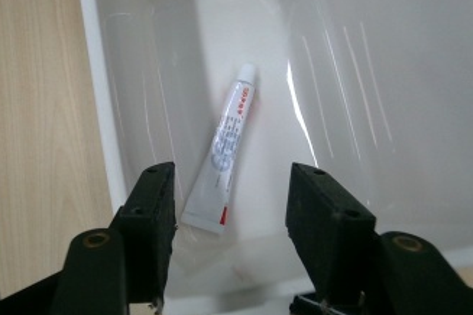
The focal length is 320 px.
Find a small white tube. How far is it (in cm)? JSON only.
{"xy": [204, 216], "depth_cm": 25.0}
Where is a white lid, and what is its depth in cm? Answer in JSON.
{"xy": [246, 74], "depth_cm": 26.6}
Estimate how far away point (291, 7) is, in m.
0.274
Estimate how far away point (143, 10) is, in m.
0.285
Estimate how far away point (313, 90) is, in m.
0.264
